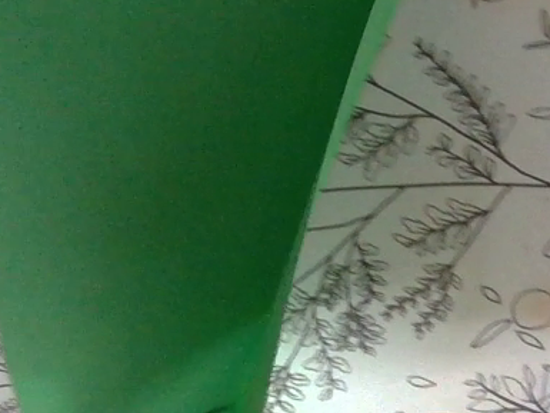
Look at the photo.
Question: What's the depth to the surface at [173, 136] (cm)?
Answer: 11.1 cm

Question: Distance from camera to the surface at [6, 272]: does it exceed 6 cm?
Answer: Yes

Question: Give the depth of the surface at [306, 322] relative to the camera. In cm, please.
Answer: 11.7 cm

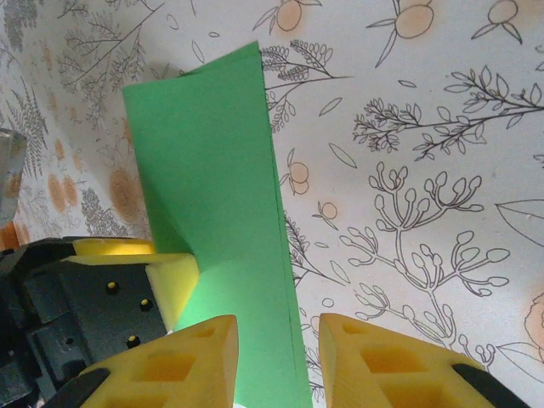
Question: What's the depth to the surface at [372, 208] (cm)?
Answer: 12.1 cm

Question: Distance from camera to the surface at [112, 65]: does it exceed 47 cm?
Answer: No

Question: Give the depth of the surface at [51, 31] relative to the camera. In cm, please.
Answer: 26.1 cm

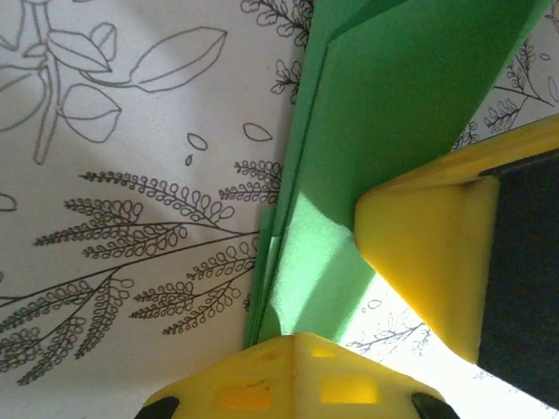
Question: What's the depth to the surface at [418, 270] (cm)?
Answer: 7.4 cm

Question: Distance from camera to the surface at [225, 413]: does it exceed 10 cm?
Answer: No

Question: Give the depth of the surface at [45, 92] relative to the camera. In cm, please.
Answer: 6.1 cm

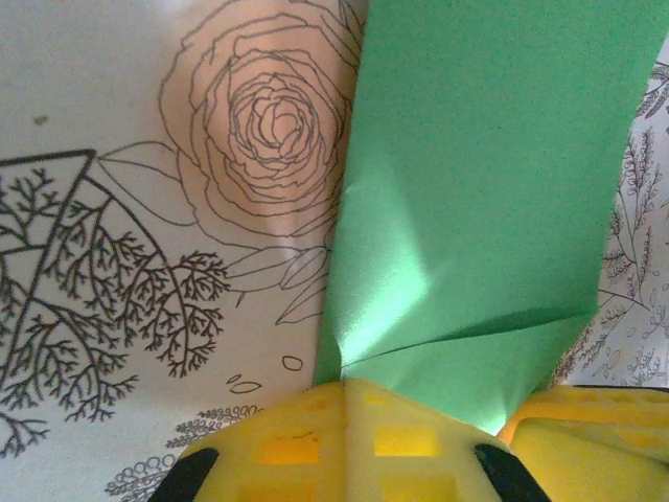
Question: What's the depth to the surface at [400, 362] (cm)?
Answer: 9.8 cm

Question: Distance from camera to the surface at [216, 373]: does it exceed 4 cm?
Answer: Yes

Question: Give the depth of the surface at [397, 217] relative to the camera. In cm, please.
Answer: 8.3 cm

